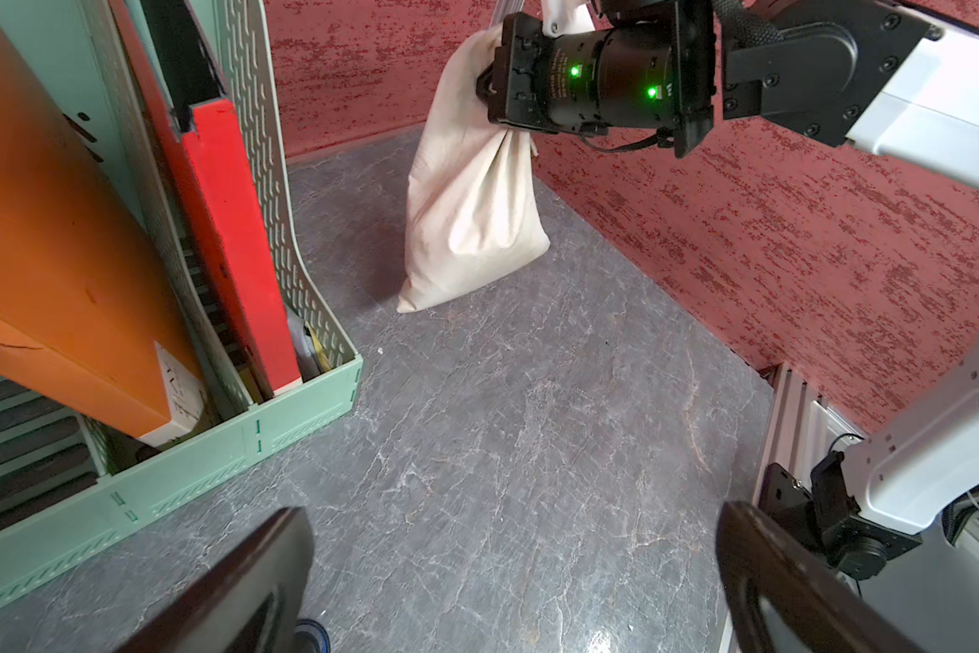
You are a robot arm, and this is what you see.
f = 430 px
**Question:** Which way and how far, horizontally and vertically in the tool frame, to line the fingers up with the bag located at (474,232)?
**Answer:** left by 0.034 m, down by 0.042 m

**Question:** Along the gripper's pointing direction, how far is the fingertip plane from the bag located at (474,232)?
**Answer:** 0.287 m

